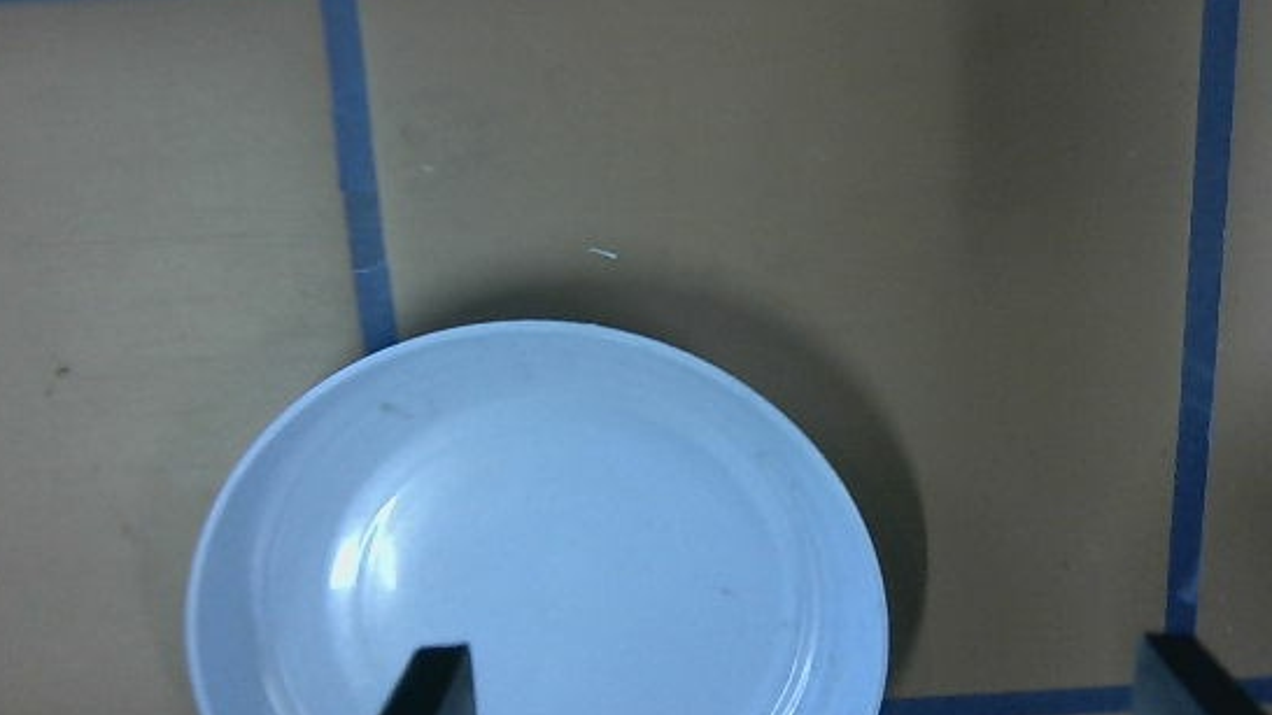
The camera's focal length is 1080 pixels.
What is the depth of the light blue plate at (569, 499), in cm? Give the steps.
Physical size: about 19.6 cm
Edges: (192, 576), (879, 576)
Size in the image = 879 - 192 = 687 px
Distance = focal length * physical size / size in the image = 1080 * 19.6 / 687 = 30.8 cm
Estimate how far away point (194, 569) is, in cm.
30.4
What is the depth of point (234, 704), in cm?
32.0
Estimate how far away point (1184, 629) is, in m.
0.337
